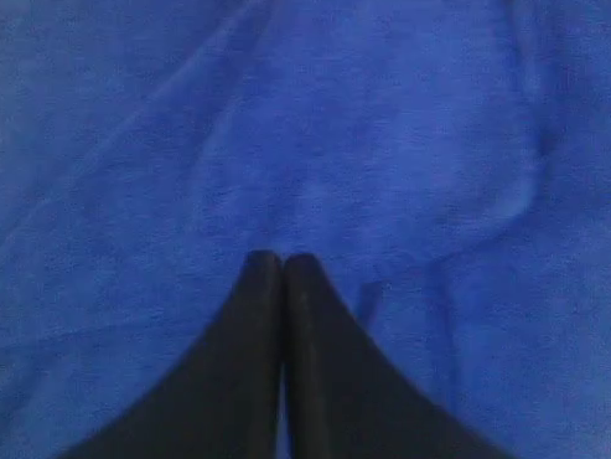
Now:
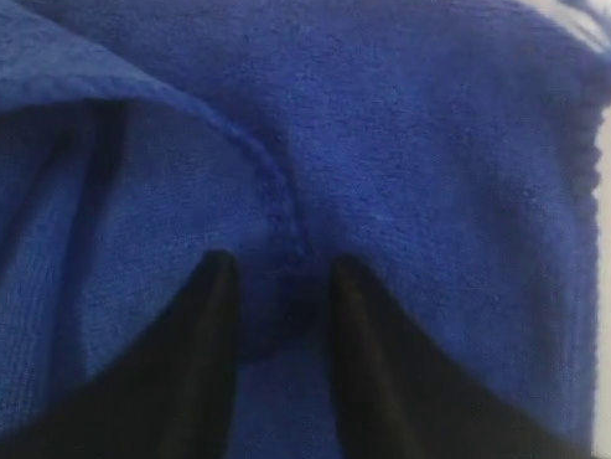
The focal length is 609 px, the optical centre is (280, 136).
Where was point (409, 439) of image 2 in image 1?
on the gripper
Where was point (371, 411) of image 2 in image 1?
on the gripper
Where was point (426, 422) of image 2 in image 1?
on the gripper
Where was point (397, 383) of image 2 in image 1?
on the gripper
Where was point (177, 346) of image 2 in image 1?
on the gripper
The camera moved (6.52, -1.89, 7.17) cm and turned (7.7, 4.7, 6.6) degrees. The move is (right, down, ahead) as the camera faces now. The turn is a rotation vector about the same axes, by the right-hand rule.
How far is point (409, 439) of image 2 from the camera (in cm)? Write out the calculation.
In image 1: it moves with the camera, so can't triangulate
Depth ≈ 6.2 cm
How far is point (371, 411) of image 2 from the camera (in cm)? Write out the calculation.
In image 1: it moves with the camera, so can't triangulate
Depth ≈ 7.5 cm
